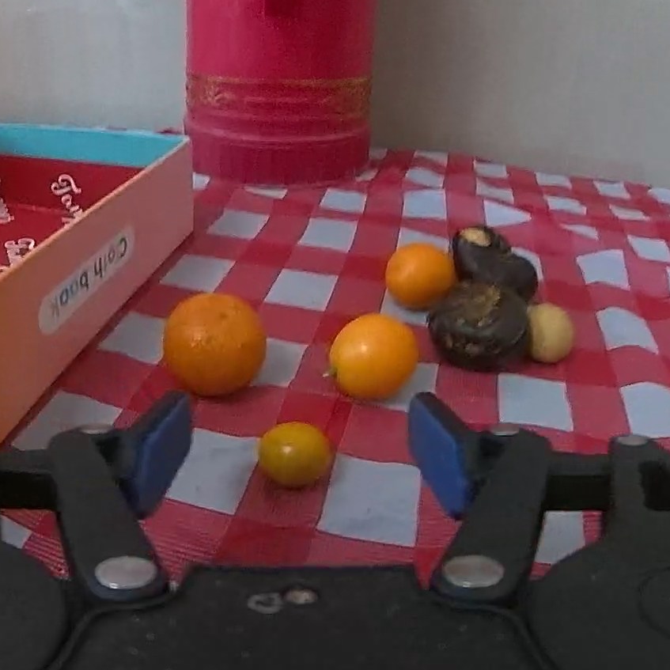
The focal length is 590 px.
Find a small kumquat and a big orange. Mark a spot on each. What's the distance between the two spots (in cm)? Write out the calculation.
Small kumquat: at (293, 454), depth ≈ 16.9 cm
Big orange: at (214, 343), depth ≈ 20.0 cm
Gap across the image ≈ 4.0 cm
Depth gap = 20.0 - 16.9 = 3.1 cm
Straight-line distance = sqrt(gap across the image^2 + depth gap^2) = sqrt(4.0^2 + 3.1^2) = 5.1 cm
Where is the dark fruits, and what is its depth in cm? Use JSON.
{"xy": [477, 331], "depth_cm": 22.2}
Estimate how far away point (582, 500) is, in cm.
8.3
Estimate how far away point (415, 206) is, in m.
0.38
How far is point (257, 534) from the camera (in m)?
0.16
